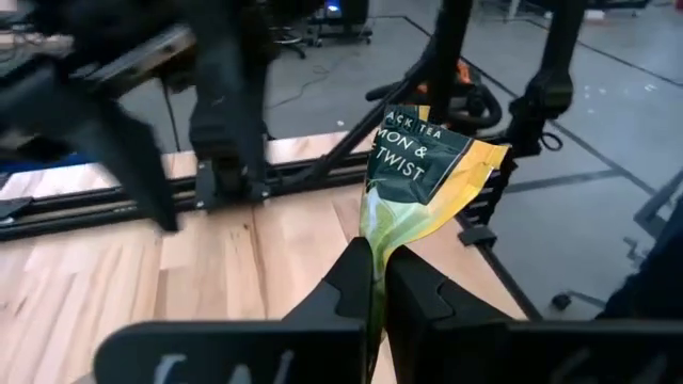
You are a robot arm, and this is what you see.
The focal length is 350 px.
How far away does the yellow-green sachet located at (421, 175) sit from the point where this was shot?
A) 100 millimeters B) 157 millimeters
A
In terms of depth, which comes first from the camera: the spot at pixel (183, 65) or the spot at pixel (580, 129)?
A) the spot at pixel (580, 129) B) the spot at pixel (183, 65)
B
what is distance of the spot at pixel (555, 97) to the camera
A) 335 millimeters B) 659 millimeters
B
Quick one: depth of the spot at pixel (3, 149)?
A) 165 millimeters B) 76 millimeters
A
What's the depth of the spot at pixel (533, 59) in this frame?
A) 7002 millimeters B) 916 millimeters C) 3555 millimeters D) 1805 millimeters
C
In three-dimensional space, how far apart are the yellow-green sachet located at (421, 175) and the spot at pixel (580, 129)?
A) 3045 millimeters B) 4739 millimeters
A
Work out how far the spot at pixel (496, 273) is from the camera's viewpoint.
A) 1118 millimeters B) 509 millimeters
B
